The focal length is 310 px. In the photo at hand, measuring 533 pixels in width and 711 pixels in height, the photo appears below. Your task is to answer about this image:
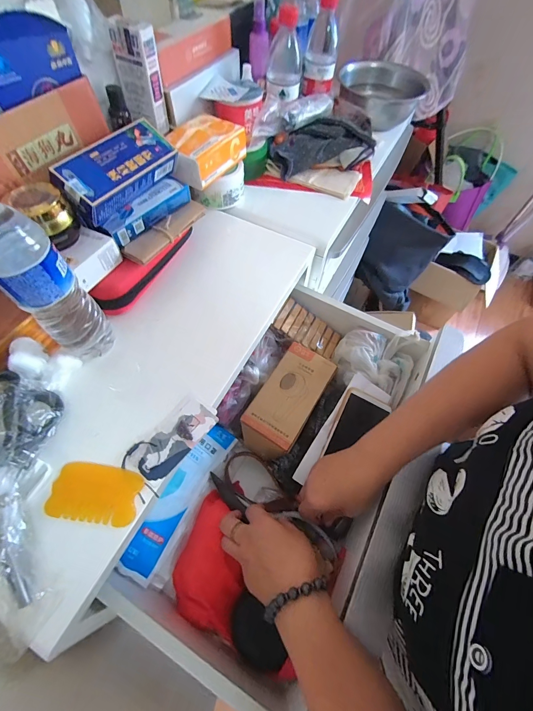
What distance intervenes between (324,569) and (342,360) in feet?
0.98

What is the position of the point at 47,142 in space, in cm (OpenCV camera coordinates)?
(-25.7, -25.1, 36.0)

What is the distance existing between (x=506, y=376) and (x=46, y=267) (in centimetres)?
46.3

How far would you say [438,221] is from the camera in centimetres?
119.5

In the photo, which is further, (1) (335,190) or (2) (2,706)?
(1) (335,190)

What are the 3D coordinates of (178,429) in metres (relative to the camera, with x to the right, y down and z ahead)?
(-0.104, 0.086, 0.359)

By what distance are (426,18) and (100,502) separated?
3.988 feet

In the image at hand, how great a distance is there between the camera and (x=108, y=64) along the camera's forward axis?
1.362ft

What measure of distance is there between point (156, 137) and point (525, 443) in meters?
0.53

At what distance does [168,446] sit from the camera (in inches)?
13.77

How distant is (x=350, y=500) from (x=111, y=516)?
25.6 centimetres

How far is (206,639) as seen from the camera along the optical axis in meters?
0.35

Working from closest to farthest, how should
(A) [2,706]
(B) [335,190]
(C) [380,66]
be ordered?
(A) [2,706]
(B) [335,190]
(C) [380,66]

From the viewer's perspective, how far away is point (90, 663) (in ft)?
1.10

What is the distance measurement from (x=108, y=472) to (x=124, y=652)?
23.6 centimetres

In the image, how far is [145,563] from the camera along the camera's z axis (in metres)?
0.38

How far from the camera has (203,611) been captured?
1.181 feet

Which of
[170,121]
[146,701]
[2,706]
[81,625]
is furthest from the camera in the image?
[170,121]

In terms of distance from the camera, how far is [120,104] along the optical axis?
0.43 meters

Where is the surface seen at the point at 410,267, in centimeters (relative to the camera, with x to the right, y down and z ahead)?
(57.1, -35.0, 121.4)

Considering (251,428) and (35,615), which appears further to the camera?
(251,428)

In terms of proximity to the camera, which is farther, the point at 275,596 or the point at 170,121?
the point at 170,121

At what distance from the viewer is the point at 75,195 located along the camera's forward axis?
1.161 ft
